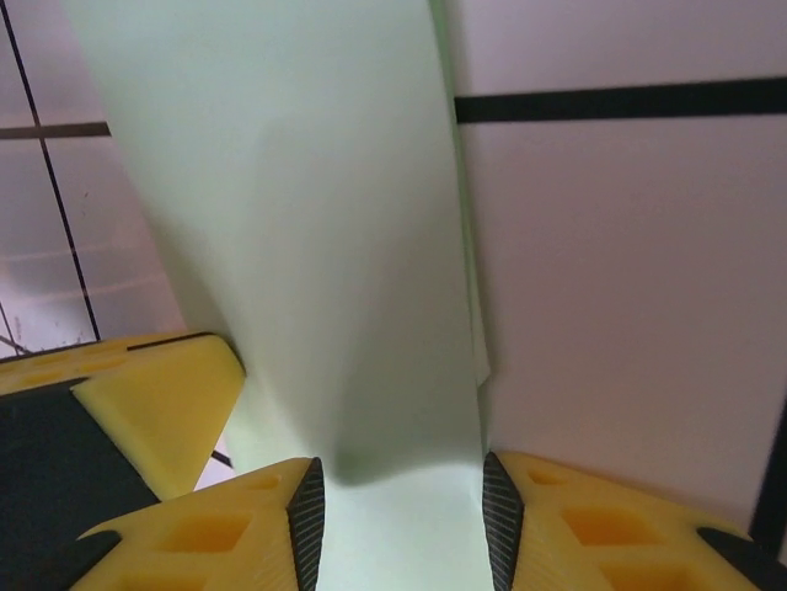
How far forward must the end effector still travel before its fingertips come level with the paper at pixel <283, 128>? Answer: 3.3cm
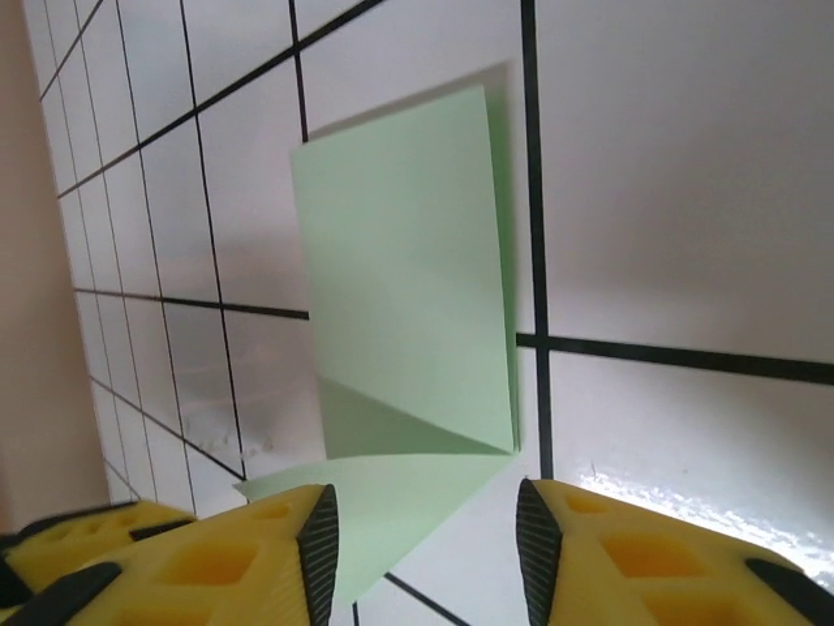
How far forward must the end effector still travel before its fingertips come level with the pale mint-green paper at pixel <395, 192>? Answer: 9.3cm
